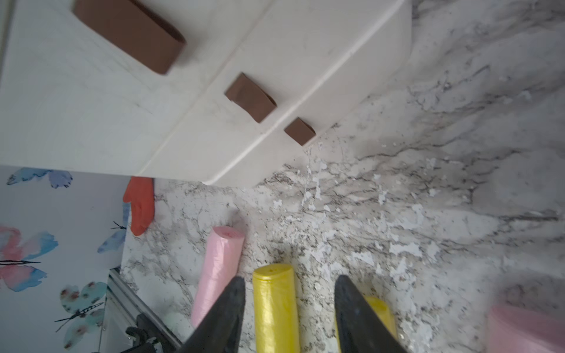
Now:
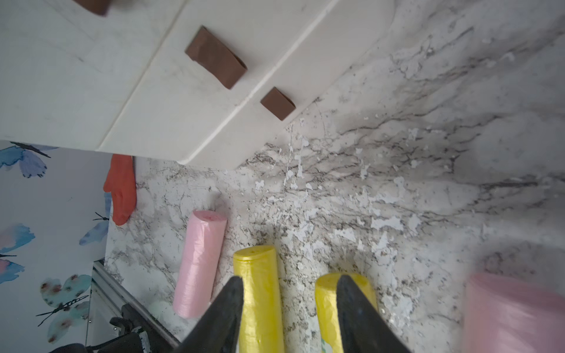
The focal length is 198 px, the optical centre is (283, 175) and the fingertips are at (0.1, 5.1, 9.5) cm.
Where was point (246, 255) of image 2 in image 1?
[265, 274]
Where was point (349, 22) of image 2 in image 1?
[370, 60]
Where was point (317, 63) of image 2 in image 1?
[338, 95]
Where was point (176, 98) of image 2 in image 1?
[210, 130]
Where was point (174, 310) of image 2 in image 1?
[191, 323]
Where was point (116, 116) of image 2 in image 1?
[157, 148]
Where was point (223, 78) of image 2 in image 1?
[254, 114]
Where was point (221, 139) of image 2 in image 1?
[245, 163]
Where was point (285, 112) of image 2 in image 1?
[306, 138]
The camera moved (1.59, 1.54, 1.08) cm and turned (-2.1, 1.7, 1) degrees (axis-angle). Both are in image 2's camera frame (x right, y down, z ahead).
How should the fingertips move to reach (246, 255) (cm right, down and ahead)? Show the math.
Match in image 1: (265, 274)
Lens distortion: small
Without the rotation = (265, 274) rotated by (2.1, -1.7, -1) degrees = (261, 266)
Parallax in x = 261 - 246 = 15 px
Pixels from centre = 261 - 283 = -22 px
Depth = (focal length · move right - pixels from centre · move ahead) / parallax = (198 · 1.59 - (-22) · 1.08) / 15 = (314.82 - (-23.76)) / 15 = 338.58 / 15 = 22.6 cm
Right of the camera ≈ -4.3 cm
Down from the camera ≈ 8.5 cm
From the fingertips = (right, down, depth) - fingertips = (-4.3, 8.5, 22.6) - (0.1, 5.1, 9.5) = (-4.4, 3.4, 13.1) cm
If I closed now, would that point be between the fingertips? no
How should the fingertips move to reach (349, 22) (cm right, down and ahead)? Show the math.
Match in image 1: (370, 60)
Lens distortion: small
Without the rotation = (370, 60) rotated by (2.1, -1.7, -1) degrees = (363, 50)
Parallax in y = 50 - 22 = 28 px
Pixels from centre = 50 - 175 = -125 px
Depth = (focal length · move down - pixels from centre · move ahead) / parallax = (198 · 1.54 - (-125) · 1.08) / 28 = (304.92 - (-135)) / 28 = 439.92 / 28 = 15.7 cm
Right of the camera ≈ 5.2 cm
Down from the camera ≈ -11.3 cm
From the fingertips = (right, down, depth) - fingertips = (5.2, -11.3, 15.7) - (0.1, 5.1, 9.5) = (5.1, -16.4, 6.2) cm
If I closed now, would that point be between the fingertips? no
